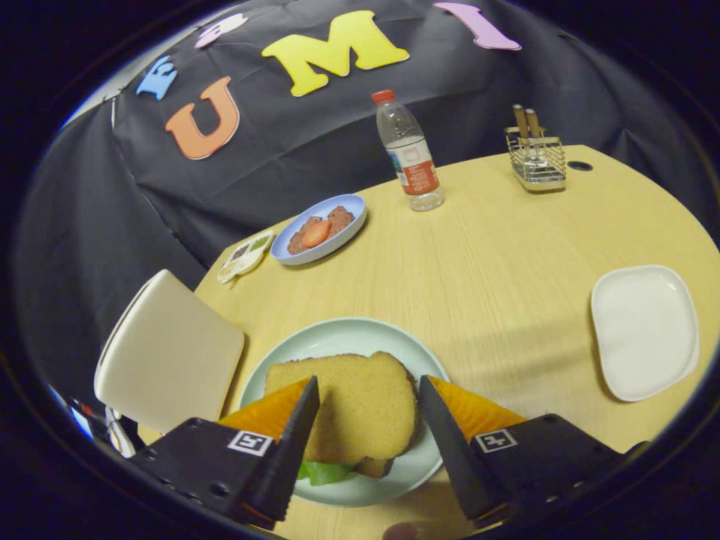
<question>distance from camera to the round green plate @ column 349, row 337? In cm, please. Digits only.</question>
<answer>22.5</answer>
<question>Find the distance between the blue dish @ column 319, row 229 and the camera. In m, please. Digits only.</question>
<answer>0.446</answer>
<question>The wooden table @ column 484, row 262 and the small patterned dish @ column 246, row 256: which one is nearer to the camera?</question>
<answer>wooden table</answer>
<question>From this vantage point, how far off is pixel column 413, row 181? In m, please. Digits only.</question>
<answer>0.349</answer>
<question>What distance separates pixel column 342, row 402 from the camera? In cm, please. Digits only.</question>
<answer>14.0</answer>
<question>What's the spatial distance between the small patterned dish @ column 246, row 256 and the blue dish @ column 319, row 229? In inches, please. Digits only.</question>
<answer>9.3</answer>
